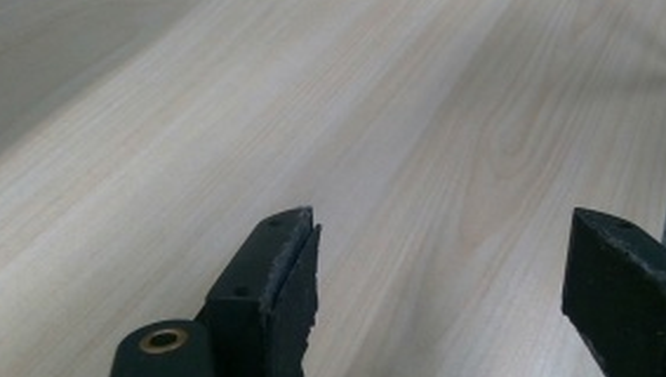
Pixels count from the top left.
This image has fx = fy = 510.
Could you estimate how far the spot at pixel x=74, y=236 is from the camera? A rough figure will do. 7 inches
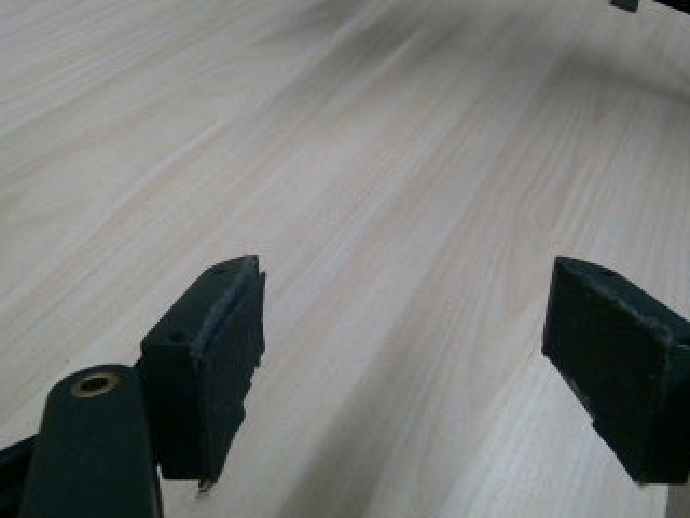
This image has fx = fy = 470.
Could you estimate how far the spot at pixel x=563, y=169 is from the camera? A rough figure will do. 9 inches
